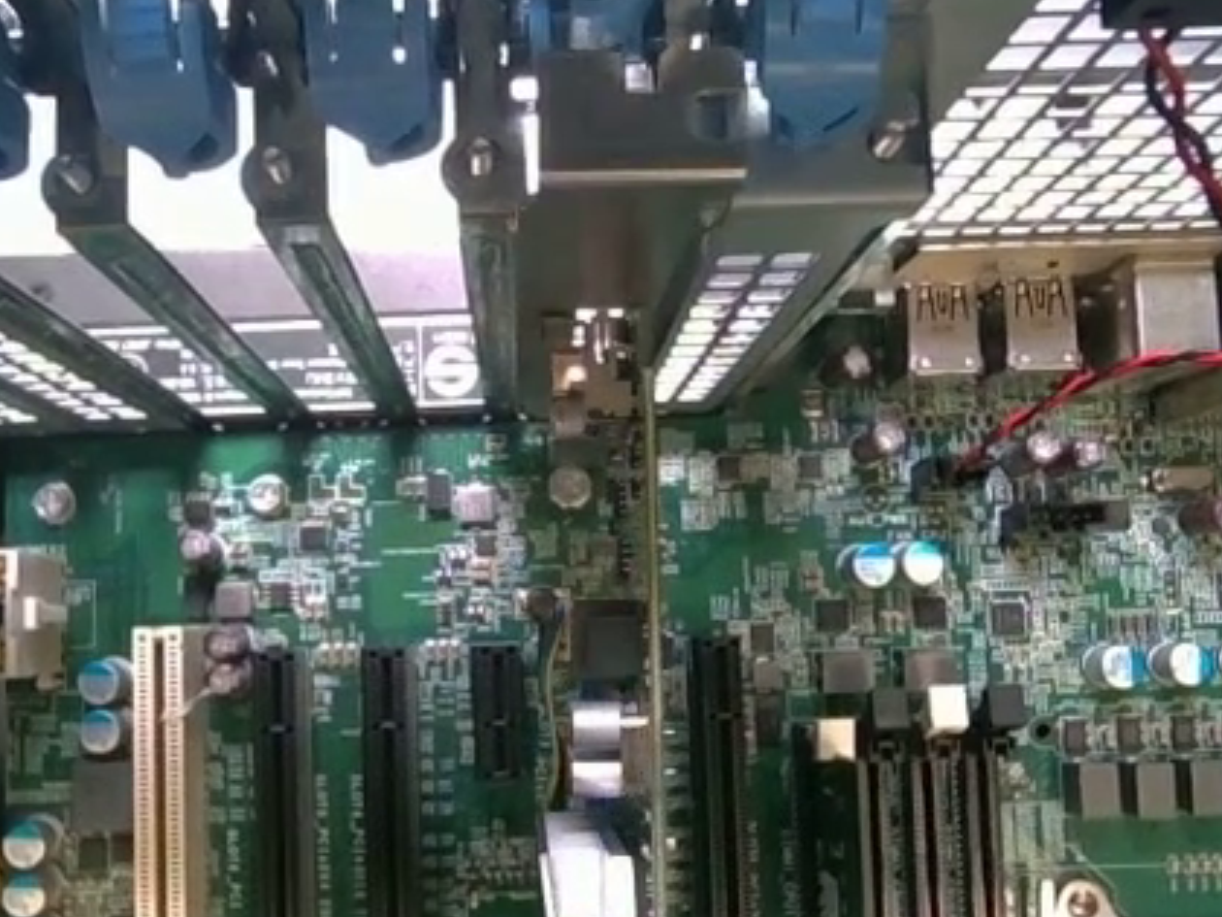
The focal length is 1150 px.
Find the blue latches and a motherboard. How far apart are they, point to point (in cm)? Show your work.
Blue latches: pixel (158, 33), depth ≈ 9.9 cm
Motherboard: pixel (1200, 563), depth ≈ 21.9 cm
Gap across the image ≈ 17.1 cm
Depth gap = 21.9 - 9.9 = 12.0 cm
Distance = √(gap across the image² + depth gap²) = √(17.1² + 12.0²) = 20.9 cm
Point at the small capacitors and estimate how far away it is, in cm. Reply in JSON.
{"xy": [36, 898], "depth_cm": 21.2}
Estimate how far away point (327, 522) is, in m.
0.223
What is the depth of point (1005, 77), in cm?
13.3
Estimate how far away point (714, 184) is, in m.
0.112
